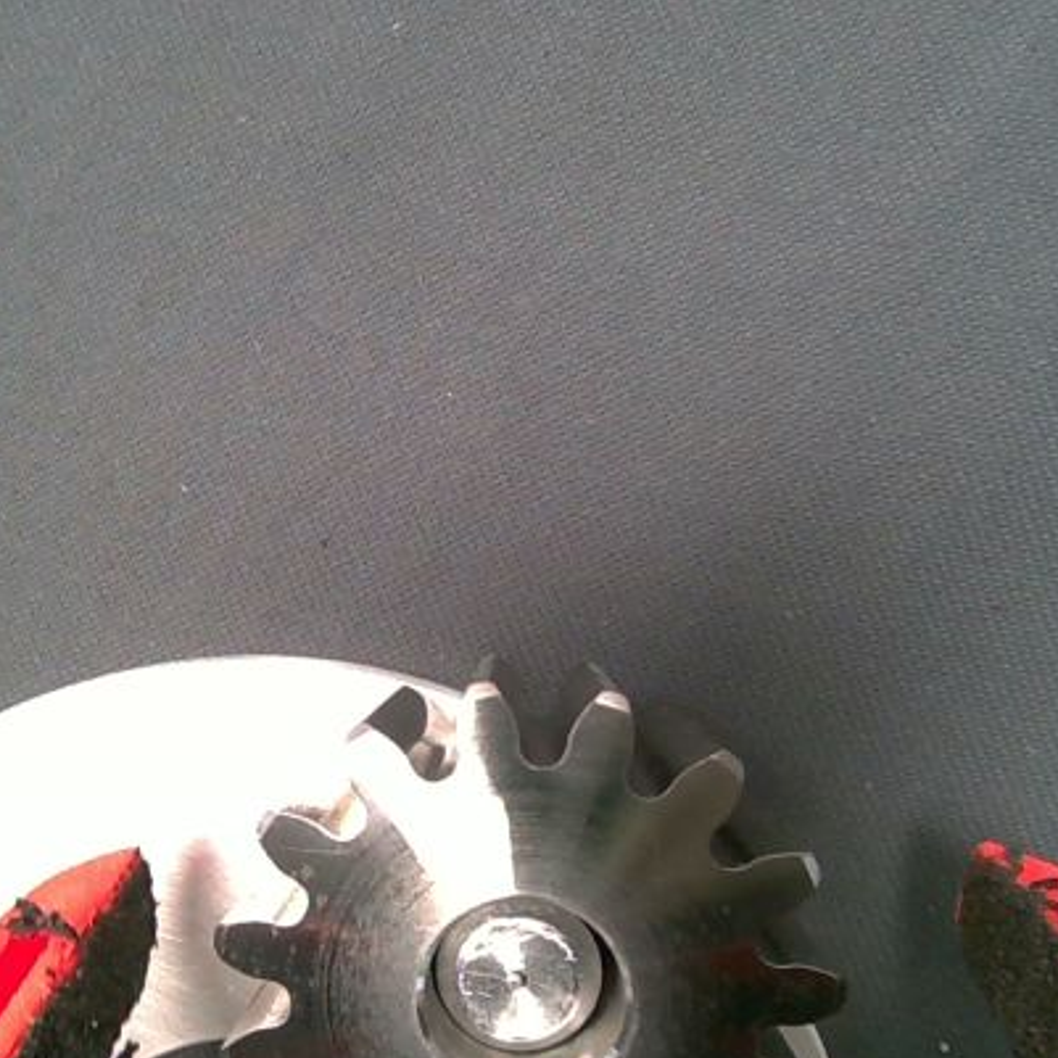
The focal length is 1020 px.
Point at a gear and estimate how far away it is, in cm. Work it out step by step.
Location: (529, 1003)
Endpoints: (228, 963), (766, 963)
Size in pixels = 766 - 228 = 538 px
Real size ≈ 4.5 cm
Distance from the camera = focal length × real size / size in pixels = 1020 × 4.5 / 538 = 8.5 cm
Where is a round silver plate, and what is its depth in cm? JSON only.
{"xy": [167, 761], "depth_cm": 11.5}
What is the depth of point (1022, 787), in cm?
11.6
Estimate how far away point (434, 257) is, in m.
0.116
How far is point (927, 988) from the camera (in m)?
0.118
